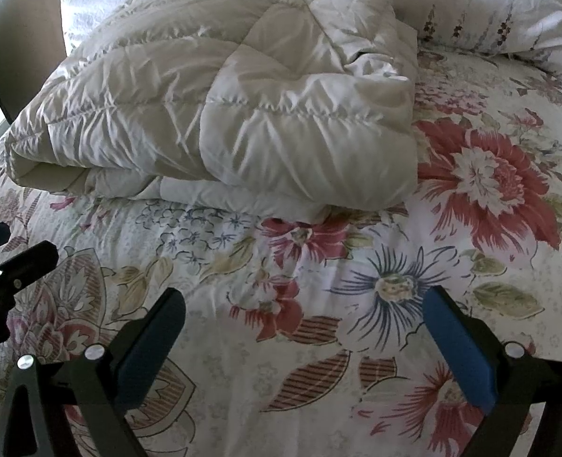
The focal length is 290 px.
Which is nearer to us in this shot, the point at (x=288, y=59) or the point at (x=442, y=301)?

The point at (x=442, y=301).

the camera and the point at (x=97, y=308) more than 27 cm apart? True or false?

False.

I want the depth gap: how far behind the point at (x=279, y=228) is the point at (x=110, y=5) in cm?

14.1 cm.

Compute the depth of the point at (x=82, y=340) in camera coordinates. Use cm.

12.4 cm.

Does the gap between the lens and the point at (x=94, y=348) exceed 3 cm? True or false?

True.

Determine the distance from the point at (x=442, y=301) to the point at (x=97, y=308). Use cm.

16.9 cm.

